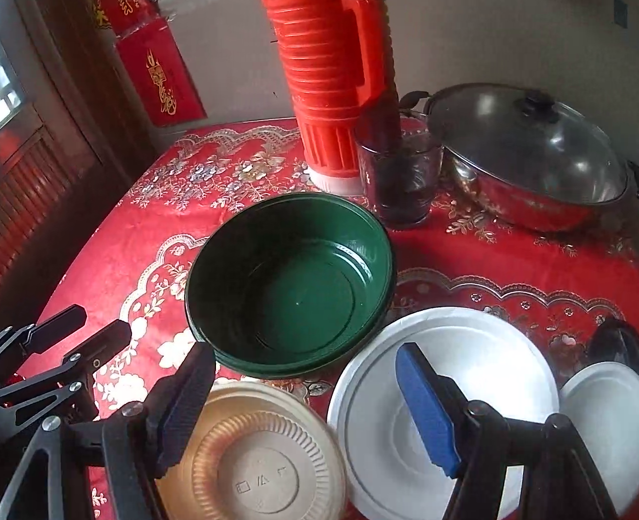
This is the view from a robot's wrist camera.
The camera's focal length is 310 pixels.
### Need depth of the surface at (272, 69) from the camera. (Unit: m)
It's 0.473 metres away.

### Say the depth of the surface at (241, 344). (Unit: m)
Its depth is about 0.258 metres.

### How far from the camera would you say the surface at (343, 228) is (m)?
The camera is 0.289 metres from the surface at (343, 228).

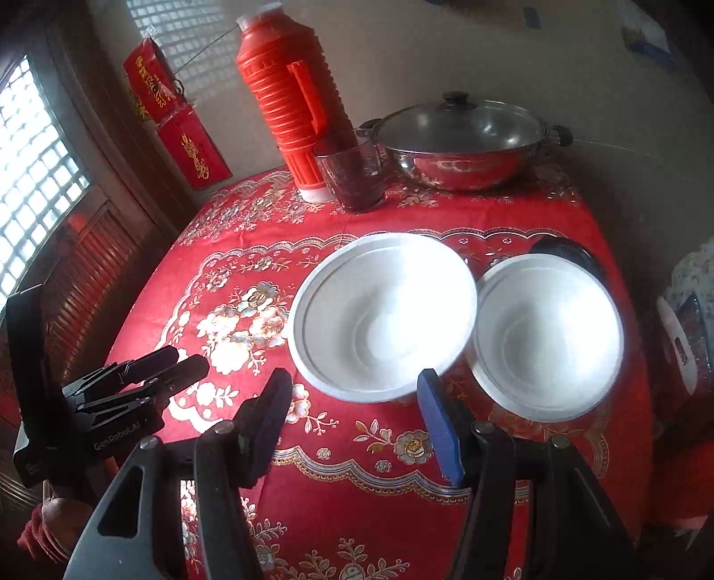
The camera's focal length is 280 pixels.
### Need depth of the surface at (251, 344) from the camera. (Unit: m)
It's 0.296 metres away.

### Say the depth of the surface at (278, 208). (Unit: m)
Its depth is about 0.469 metres.

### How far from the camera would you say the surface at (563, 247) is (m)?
The camera is 0.222 metres from the surface at (563, 247).

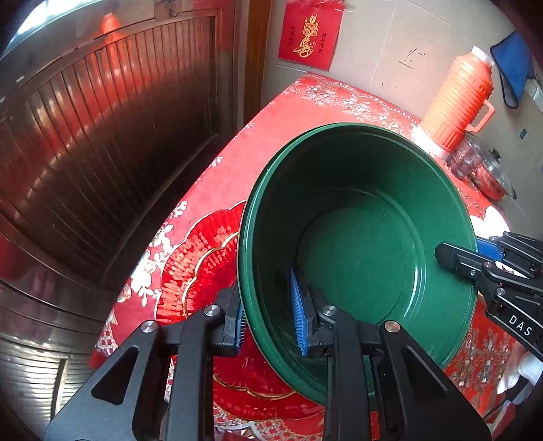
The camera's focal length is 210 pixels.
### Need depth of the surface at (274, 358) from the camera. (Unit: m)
It's 0.067 metres away.

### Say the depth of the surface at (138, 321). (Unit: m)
Its depth is about 0.172 metres.

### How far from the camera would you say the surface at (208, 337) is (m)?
The camera is 0.065 metres from the surface at (208, 337).

